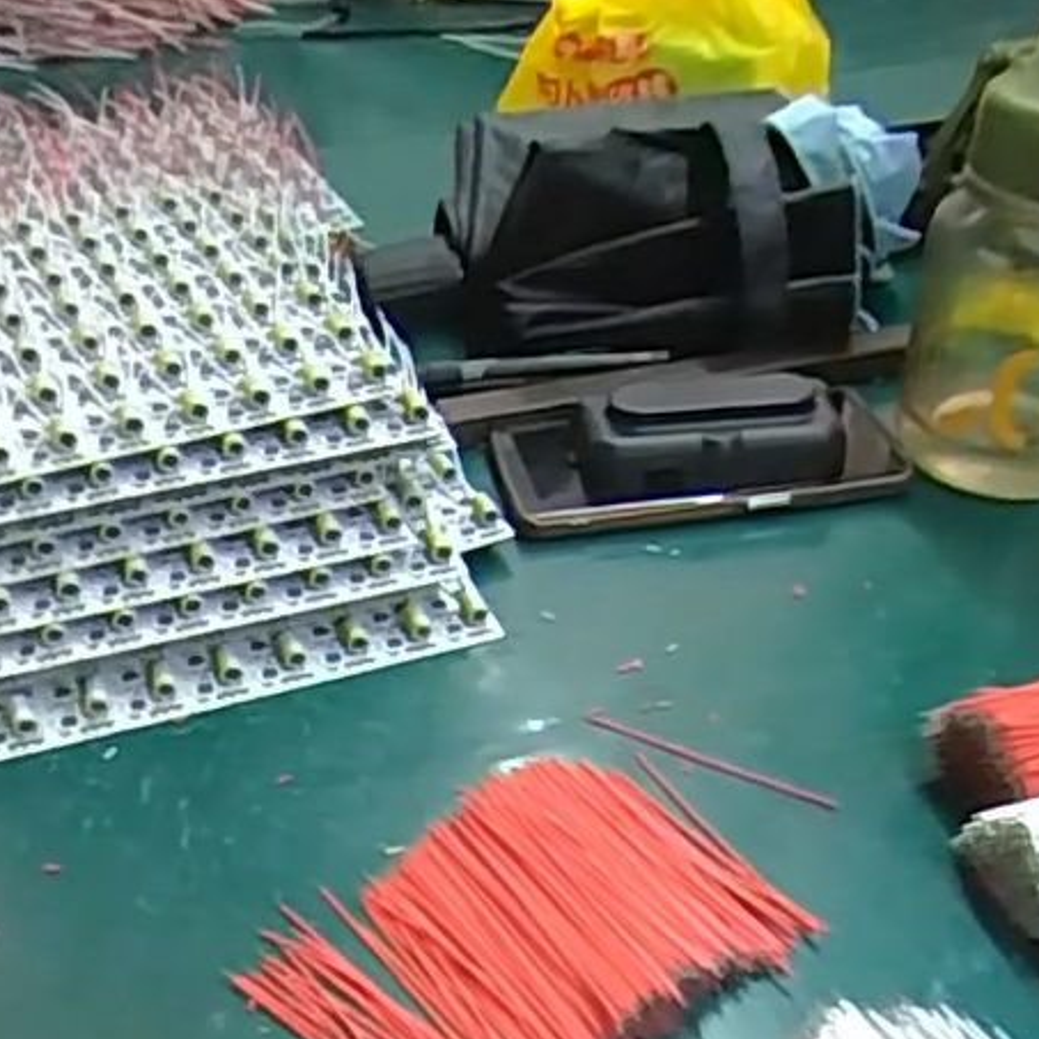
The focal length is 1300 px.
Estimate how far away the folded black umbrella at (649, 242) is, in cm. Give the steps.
Opposite edges: (441, 234), (859, 204)
True size ≈ 19.1 cm
Size in pixels = sqrt((859 - 441)^2 + (234 - 204)^2) = 419 px
Depth = focal length * true size / size in pixels = 1300 * 19.1 / 419 = 59.3 cm
